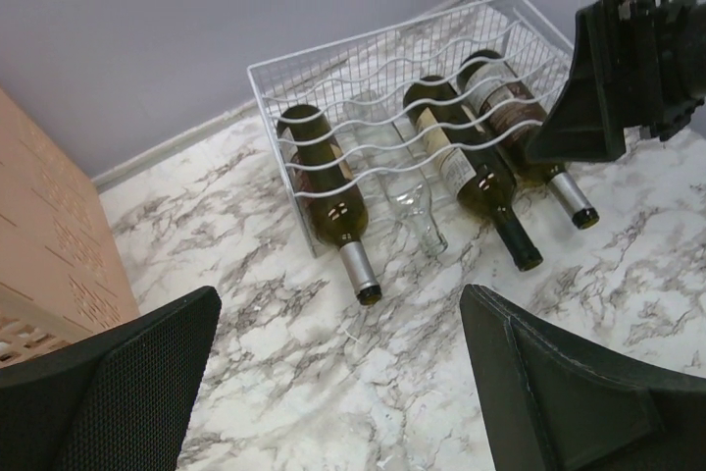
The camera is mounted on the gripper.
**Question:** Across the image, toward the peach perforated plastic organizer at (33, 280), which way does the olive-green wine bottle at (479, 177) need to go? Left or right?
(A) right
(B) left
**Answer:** (B) left

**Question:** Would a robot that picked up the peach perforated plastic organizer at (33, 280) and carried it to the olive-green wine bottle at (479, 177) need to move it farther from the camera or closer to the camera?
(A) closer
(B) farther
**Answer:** (B) farther

